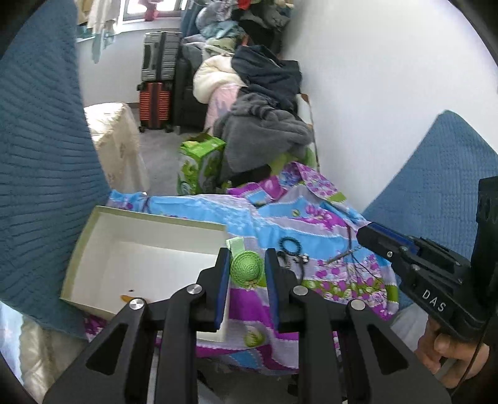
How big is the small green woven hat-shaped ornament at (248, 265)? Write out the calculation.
Physical span ≈ 2.3 cm
Endpoints: (236, 284), (257, 253)
Span in pixels = √((257 − 236)² + (284 − 253)²) = 37 px
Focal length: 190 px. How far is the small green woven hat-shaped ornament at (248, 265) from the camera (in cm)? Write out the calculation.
Depth = focal length × physical span ÷ span in pixels = 190 × 2.3 ÷ 37 = 11.8 cm
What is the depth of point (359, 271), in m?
0.437
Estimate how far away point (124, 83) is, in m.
1.409
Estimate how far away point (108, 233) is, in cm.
30.4
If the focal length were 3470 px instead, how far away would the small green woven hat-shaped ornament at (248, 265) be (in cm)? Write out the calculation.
Depth = focal length × physical span ÷ span in pixels = 3470 × 2.3 ÷ 37 = 215.7 cm
